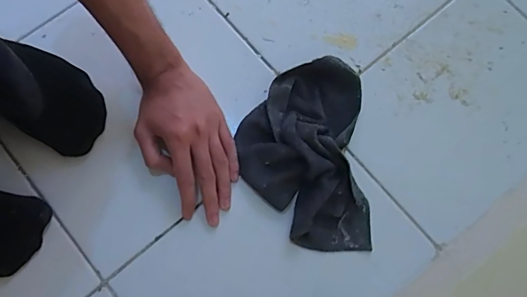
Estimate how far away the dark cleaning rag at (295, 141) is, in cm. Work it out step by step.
Endpoints: (316, 58), (328, 251)
True size ≈ 21.5 cm
Apparent size = √((328 - 316)² + (251 - 58)²) = 193 px
Focal length ≈ 430 px
Depth = focal length · true size / apparent size = 430 · 21.5 / 193 = 47.9 cm
